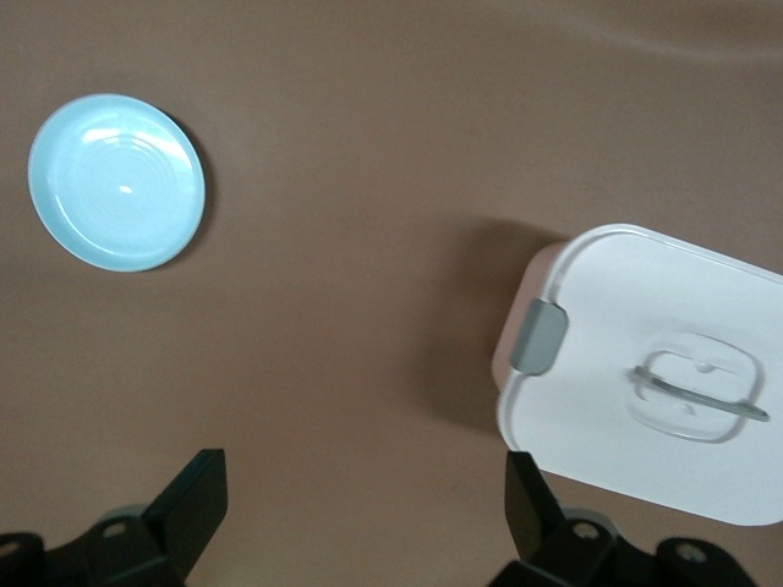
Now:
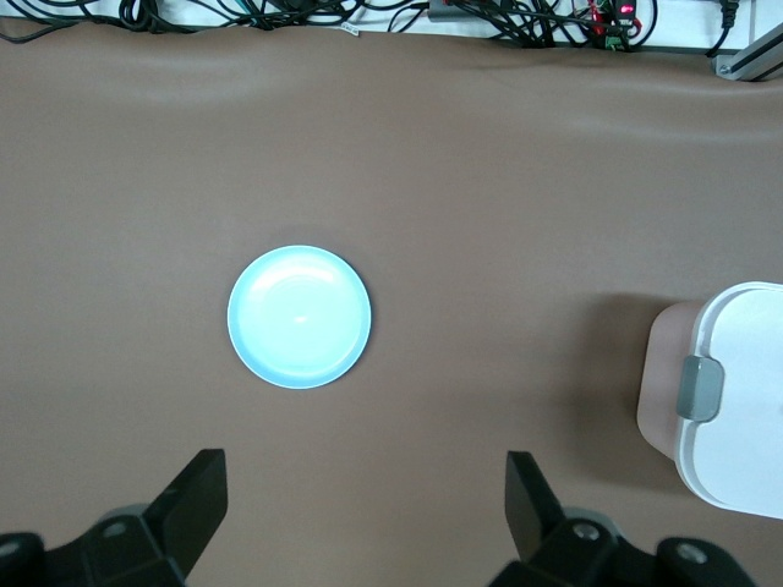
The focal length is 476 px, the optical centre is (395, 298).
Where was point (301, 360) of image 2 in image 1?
[120, 237]
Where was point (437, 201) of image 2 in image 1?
[304, 69]
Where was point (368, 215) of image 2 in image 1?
[217, 73]
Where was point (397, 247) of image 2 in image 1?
[248, 120]
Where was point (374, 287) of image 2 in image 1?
[217, 166]
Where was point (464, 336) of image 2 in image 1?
[315, 240]
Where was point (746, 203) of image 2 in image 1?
[670, 138]
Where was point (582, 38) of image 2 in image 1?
out of view
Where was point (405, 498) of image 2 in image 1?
[228, 407]
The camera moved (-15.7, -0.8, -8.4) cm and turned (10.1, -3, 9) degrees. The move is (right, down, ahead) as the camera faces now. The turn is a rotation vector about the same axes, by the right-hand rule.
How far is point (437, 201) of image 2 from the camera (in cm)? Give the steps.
In image 1: (304, 69)
Lens distortion: small
Without the rotation = (304, 69) rotated by (-10.1, 3, -9) degrees = (309, 180)
Disparity in x = 309 - 437 = -128 px
Pixels from centre = 309 - 395 = -86 px
Depth = (focal length × move right - pixels from centre × move ahead) / disparity = (476 × (-15.7) - (-86) × (-8.4)) / (-128) = (-7473.2 - 722.4) / (-128) = -8195.6 / (-128) = 64.0 cm
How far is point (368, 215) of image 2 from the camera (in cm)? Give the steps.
In image 1: (217, 73)
Lens distortion: small
Without the rotation = (217, 73) rotated by (-10.1, 3, -9) degrees = (230, 197)
Disparity in x = 230 - 368 = -138 px
Pixels from centre = 230 - 395 = -165 px
Depth = (focal length × move right - pixels from centre × move ahead) / disparity = (476 × (-15.7) - (-165) × (-8.4)) / (-138) = (-7473.2 - 1386) / (-138) = -8859.2 / (-138) = 64.2 cm
